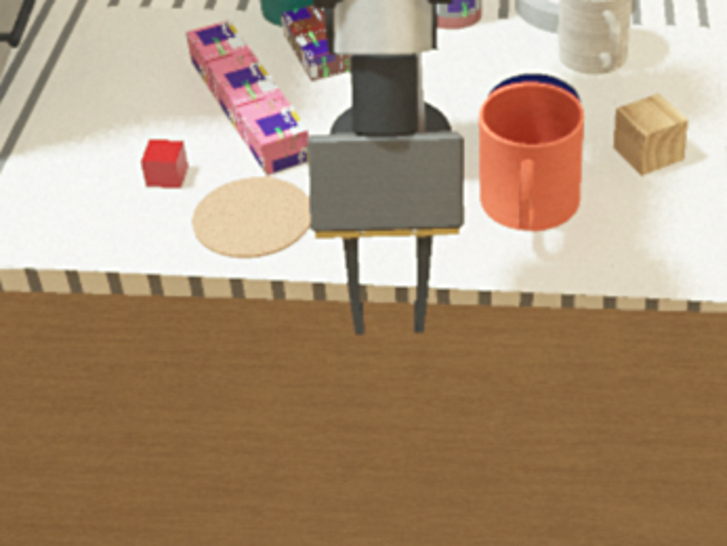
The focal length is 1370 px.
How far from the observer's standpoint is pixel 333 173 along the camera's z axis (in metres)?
0.88

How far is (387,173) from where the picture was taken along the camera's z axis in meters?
0.88

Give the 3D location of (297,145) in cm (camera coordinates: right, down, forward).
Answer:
(-5.7, -11.1, 119.6)

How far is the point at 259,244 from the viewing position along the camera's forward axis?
113.3cm

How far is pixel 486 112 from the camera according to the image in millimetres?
1120

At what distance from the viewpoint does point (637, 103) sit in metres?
1.17

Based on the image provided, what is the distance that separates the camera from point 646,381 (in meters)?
2.09

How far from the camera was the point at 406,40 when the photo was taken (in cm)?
85.5

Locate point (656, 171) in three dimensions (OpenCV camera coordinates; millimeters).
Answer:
(256, -89, 1174)

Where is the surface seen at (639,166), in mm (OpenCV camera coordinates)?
(239, -92, 1167)

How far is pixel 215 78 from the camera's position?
1261mm

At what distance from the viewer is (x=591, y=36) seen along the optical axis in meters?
1.25
